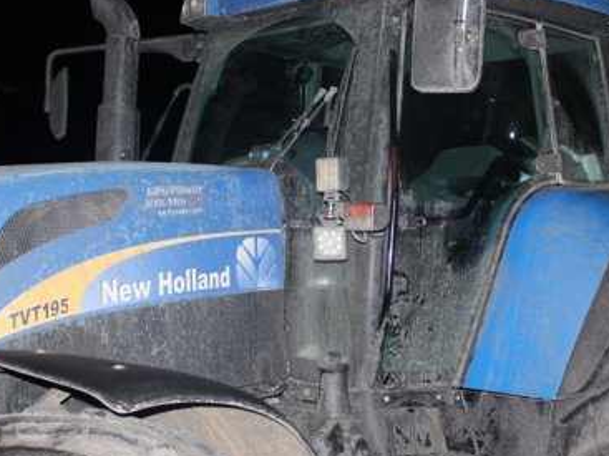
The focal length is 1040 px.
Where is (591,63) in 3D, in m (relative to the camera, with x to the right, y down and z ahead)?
(1.27, -0.72, 4.48)

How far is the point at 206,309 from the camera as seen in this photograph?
344 centimetres

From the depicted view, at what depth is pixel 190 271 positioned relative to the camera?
342cm

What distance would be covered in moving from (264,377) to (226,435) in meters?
0.41

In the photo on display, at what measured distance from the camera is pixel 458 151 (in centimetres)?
396

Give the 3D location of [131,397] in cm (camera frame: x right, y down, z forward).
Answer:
(-43, 42, 271)

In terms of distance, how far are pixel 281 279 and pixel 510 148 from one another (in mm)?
1093

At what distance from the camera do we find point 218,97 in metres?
4.31

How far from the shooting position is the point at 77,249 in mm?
3196

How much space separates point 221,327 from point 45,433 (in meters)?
0.87

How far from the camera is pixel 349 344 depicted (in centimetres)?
365

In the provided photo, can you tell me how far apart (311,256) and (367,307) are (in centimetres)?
28

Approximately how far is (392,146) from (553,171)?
0.84 meters

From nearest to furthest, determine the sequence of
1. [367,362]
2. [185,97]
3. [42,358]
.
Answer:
[42,358] < [367,362] < [185,97]

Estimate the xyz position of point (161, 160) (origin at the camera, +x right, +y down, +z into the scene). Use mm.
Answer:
(-644, -312, 4803)

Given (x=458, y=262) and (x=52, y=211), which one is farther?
(x=458, y=262)

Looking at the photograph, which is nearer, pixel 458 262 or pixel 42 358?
pixel 42 358

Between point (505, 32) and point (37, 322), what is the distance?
7.02ft

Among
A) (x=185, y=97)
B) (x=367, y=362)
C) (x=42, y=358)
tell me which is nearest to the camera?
(x=42, y=358)

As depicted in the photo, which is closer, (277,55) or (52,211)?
(52,211)

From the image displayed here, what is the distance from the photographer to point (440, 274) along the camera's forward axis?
3.89 metres

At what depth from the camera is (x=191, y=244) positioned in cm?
344

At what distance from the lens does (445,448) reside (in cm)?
365
